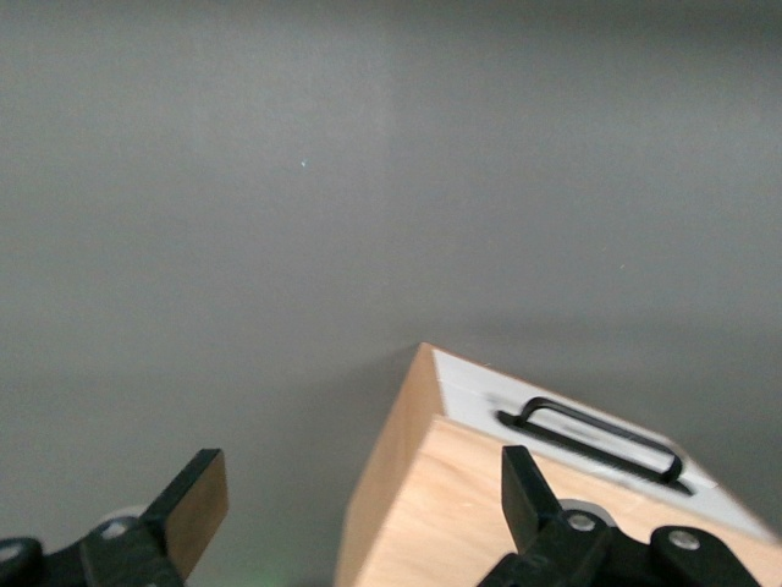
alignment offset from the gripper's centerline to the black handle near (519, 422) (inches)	4.9 to the right and 2.9 down
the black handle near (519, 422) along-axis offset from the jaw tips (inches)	10.3
